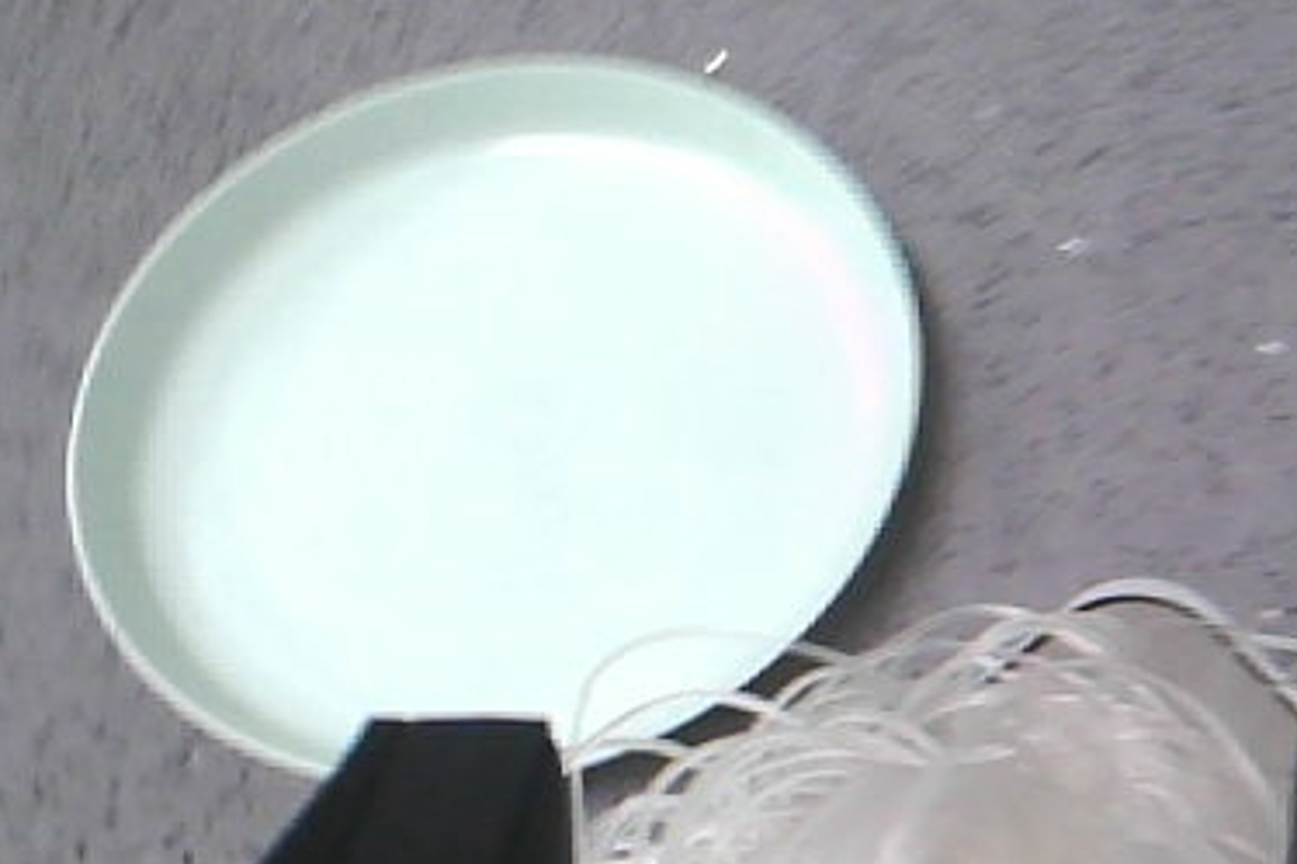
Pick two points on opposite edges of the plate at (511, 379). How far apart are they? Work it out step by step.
True size ≈ 18.3 cm
Edges: (69, 459), (919, 354)
Size in the image = sqrt((919 - 69)^2 + (459 - 354)^2) = 856 px
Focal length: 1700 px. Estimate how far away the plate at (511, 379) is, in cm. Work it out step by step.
Depth = focal length * true size / size in the image = 1700 * 18.3 / 856 = 36.3 cm
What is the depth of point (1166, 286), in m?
0.401
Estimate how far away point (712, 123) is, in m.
0.414
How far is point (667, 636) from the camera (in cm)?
35.4
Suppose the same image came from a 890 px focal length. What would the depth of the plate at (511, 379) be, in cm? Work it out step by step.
Depth = focal length * true size / size in the image = 890 * 18.3 / 856 = 19.0 cm
